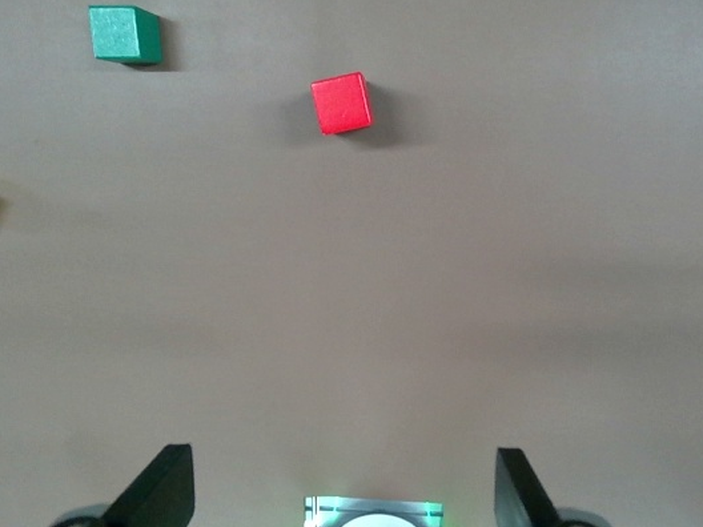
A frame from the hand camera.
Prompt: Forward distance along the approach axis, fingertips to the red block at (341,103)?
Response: Approximately 0.370 m.

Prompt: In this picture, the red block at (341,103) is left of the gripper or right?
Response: Looks like left.

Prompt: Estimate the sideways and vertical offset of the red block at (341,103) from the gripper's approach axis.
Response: It's 0.028 m to the left and 0.187 m up in the gripper's frame.

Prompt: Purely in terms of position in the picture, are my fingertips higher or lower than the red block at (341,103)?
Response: In the picture, the fingertips appear lower than the red block at (341,103).

